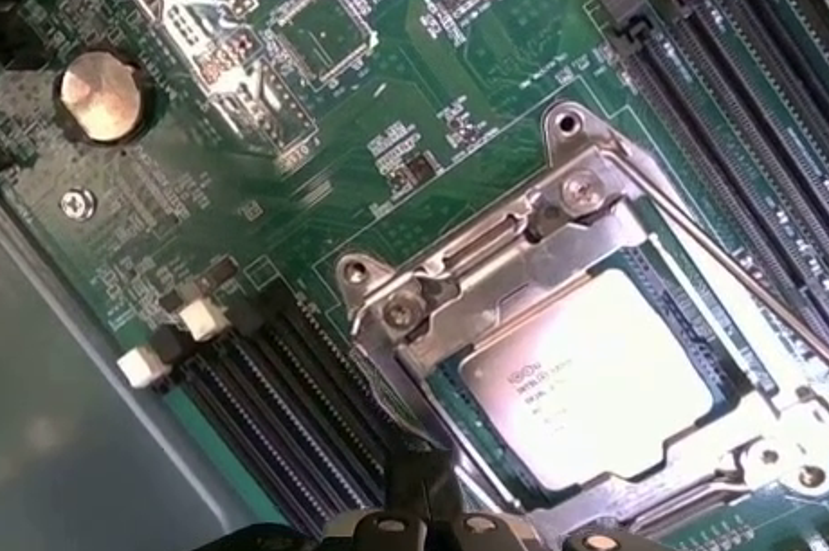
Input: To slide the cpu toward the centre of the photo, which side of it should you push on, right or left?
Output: right
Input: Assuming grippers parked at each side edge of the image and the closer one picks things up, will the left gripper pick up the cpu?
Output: no
